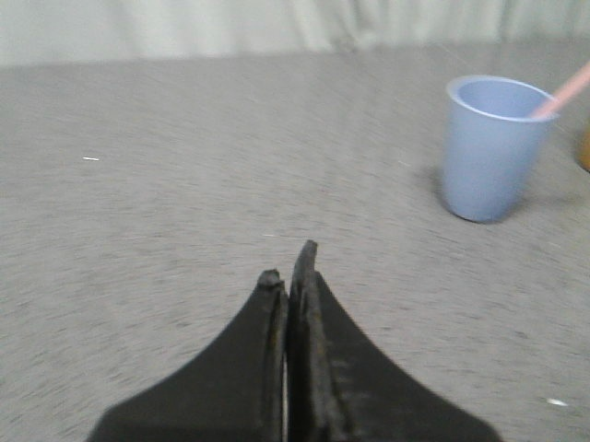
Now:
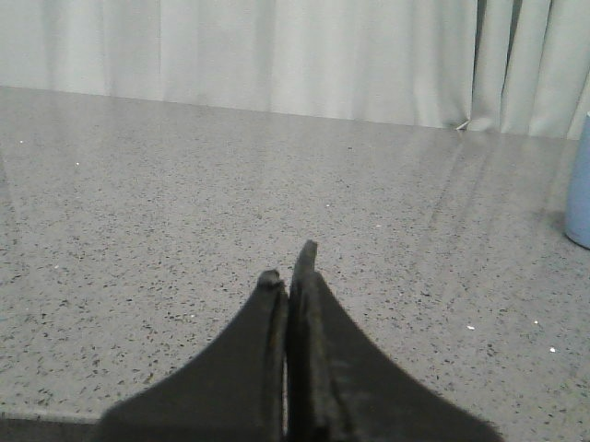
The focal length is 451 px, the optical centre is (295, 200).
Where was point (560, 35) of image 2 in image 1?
out of view
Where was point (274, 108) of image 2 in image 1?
[143, 52]
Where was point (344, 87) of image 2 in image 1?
[217, 18]
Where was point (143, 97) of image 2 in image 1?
out of view
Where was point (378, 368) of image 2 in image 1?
on the gripper
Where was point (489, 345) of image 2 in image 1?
hidden
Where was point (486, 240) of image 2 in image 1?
[366, 222]
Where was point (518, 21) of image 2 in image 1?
out of view
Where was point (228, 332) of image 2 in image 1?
on the gripper
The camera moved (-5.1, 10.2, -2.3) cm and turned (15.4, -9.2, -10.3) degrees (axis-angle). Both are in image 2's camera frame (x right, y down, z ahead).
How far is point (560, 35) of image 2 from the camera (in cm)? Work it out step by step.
Match in image 1: out of view, so can't triangulate
Estimated depth ≈ 73.0 cm
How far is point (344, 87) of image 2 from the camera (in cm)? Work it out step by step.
Match in image 1: (217, 18)
Lens distortion: small
With the camera's turn undone = (217, 18) rotated by (-15.4, 9.2, 10.3) degrees = (314, 145)
Parallax in y = 145 − 87 = 58 px
Pixels from centre = 145 − 200 = -55 px
Depth = (focal length × move down − pixels from centre × move ahead) / parallax = (451 × 10.2 − (-55) × (-2.3)) / 58 = (4600.2 − 126.5) / 58 = 4473.7 / 58 = 77.1 cm
